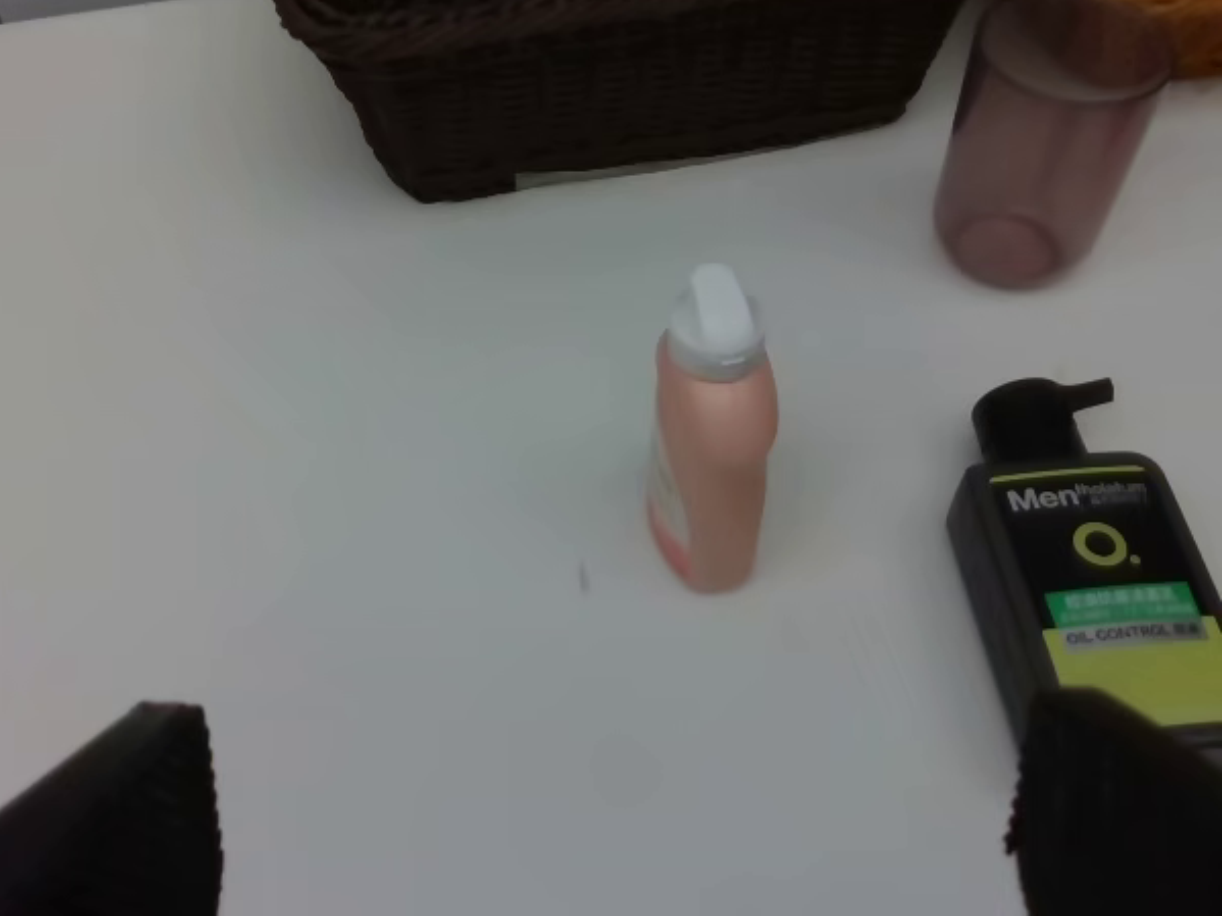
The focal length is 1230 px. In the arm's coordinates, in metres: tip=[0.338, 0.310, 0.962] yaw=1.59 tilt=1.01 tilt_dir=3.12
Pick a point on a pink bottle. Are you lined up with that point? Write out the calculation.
Pink bottle: at (713, 449)
Where the gripper would land if lowered straight down: below the image
Gap right in the image: about 0.046 m
Gap up in the image: about 0.152 m
Image right, in the arm's axes = (cos(yaw), sin(yaw)) = (cos(1.59), sin(1.59)) = (-0.019, 1.000)
Image up, in the arm's axes = (-sin(yaw), cos(yaw)) = (-1.000, -0.019)
Move = gap right * image right + gap up * image up = 0.046 * (-0.019, 1.000) + 0.152 * (-1.000, -0.019) = (-0.153, 0.043) m
Target = tip + move = (0.338, 0.310) + (-0.153, 0.043) = (0.185, 0.353) m
Length of the move = sqrt((-0.153)^2 + 0.043^2) = 0.159 m
Lined up (within 0.02 m)? 0.159 >= 0.02, so no
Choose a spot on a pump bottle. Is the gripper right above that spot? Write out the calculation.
Pump bottle: at (1100, 560)
Where the gripper would land if lowered straight down: below the image
Gap right in the image: about 0.167 m
Gap up in the image: about 0.135 m
Image right, in the arm's axes = (cos(yaw), sin(yaw)) = (cos(1.59), sin(1.59)) = (-0.019, 1.000)
Image up, in the arm's axes = (-sin(yaw), cos(yaw)) = (-1.000, -0.019)
Move = gap right * image right + gap up * image up = 0.167 * (-0.019, 1.000) + 0.135 * (-1.000, -0.019) = (-0.138, 0.164) m
Target = tip + move = (0.338, 0.310) + (-0.138, 0.164) = (0.200, 0.474) m
Length of the move = sqrt((-0.138)^2 + 0.164^2) = 0.214 m
Lined up (within 0.02 m)? 0.214 >= 0.02, so no
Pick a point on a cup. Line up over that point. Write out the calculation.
Cup: at (1043, 151)
Where the gripper would land if lowered straight down: below the image
Gap right in the image: about 0.171 m
Gap up in the image: about 0.281 m
Image right, in the arm's axes = (cos(yaw), sin(yaw)) = (cos(1.59), sin(1.59)) = (-0.019, 1.000)
Image up, in the arm's axes = (-sin(yaw), cos(yaw)) = (-1.000, -0.019)
Move = gap right * image right + gap up * image up = 0.171 * (-0.019, 1.000) + 0.281 * (-1.000, -0.019) = (-0.284, 0.166) m
Target = tip + move = (0.338, 0.310) + (-0.284, 0.166) = (0.054, 0.476) m
Length of the move = sqrt((-0.284)^2 + 0.166^2) = 0.329 m
Lined up already (within 0.02 m)? 0.329 >= 0.02, so no
